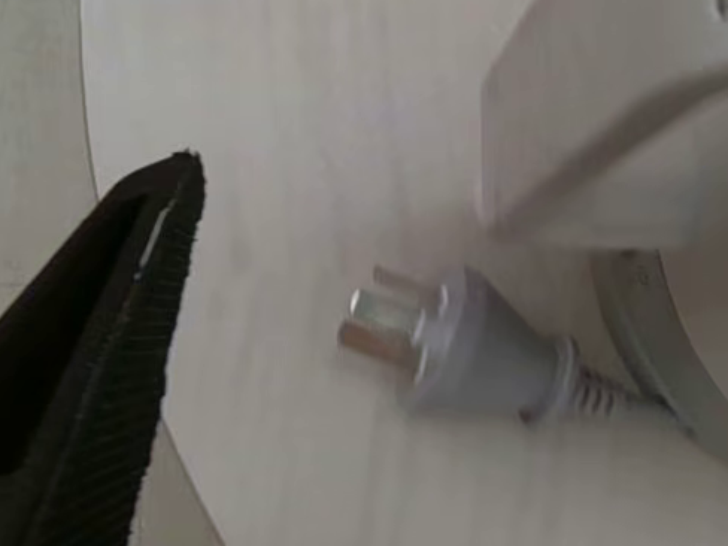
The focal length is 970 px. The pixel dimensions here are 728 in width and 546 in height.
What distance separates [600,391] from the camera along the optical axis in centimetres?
24.0

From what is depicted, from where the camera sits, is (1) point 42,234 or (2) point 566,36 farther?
(1) point 42,234

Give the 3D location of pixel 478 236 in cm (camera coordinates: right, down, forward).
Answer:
(3.1, -1.0, 25.6)

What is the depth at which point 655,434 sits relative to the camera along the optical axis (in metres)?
0.25

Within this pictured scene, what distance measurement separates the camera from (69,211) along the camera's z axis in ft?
3.42

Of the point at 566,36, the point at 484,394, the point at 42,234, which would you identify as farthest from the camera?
the point at 42,234

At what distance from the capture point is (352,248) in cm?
25.3

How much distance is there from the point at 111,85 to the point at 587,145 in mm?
168

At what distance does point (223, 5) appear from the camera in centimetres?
25.8

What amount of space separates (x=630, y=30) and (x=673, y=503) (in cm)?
18.3

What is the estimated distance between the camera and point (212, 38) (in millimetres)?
256

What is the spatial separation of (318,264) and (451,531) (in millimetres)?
76

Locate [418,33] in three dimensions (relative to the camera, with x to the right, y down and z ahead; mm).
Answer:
(15, -65, 261)

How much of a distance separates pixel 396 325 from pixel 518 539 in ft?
0.22

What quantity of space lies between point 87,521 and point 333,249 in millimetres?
170

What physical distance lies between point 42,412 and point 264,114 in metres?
0.17

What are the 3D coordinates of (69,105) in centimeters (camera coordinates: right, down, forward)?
(-31.3, -18.1, 105.3)

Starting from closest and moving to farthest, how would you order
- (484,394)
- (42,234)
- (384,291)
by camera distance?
(484,394)
(384,291)
(42,234)

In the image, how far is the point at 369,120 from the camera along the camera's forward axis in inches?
10.12

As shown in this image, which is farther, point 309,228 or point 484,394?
point 309,228

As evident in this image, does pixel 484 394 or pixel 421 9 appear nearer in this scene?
pixel 484 394

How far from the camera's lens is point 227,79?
0.26 meters

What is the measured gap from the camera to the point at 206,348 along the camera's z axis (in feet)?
0.81
